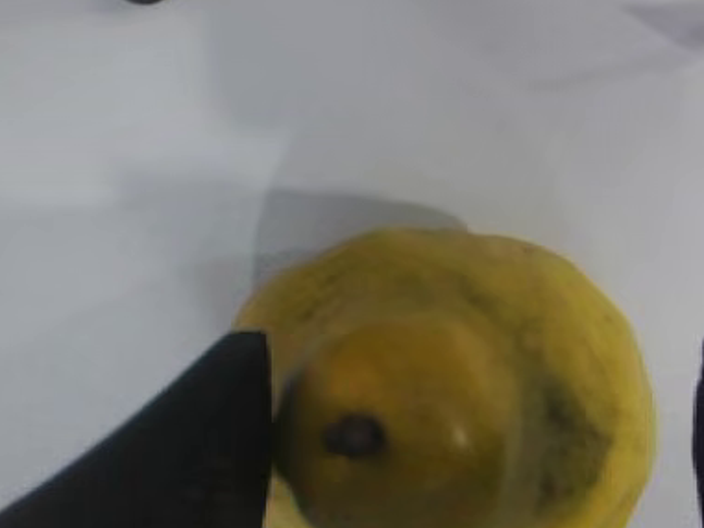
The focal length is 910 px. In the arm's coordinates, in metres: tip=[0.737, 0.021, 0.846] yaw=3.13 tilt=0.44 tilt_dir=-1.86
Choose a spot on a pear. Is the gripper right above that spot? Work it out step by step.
Pear: pixel (468, 427)
Spot straight below the gripper: (486, 394)
Gap right in the picture ≈ -0.004 m
Gap up in the picture ≈ -0.002 m
Picture right, in the arm's axes = (cos(yaw), sin(yaw)) = (cos(3.13), sin(3.13)) = (-1.000, 0.012)
Picture up, in the arm's axes = (-sin(yaw), cos(yaw)) = (-0.012, -1.000)
Move = gap right * picture right + gap up * picture up = -0.004 * (-1.000, 0.012) + (-0.002) * (-0.012, -1.000) = (0.004, 0.002) m
Goal = tip + move = (0.737, 0.021) + (0.004, 0.002) = (0.741, 0.023) m
Distance to move = sqrt(0.004^2 + 0.002^2) = 0.004 m
Lined up (within 0.02 m)? 0.004 < 0.02, so yes
